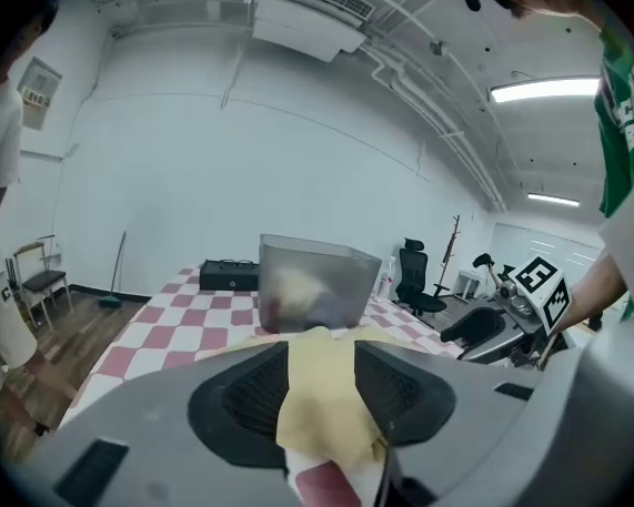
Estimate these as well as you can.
From the camera's viewpoint, the farther of pixel <448, 128> and pixel <456, 289> is pixel <456, 289>.
Subtracting the depth of pixel <209, 188> from that of pixel <391, 217> gives 0.82 meters.
Measured from the camera, pixel <299, 145> is 1.52 meters away.
Between pixel <411, 169> and pixel <314, 298>, the one that lies farther from the camera is pixel <411, 169>.
The actual distance between pixel <411, 169> and pixel <209, 188> is close to 2.53 meters.
The straight-line distance between pixel <314, 298> and pixel <448, 128> is 2.85 meters.
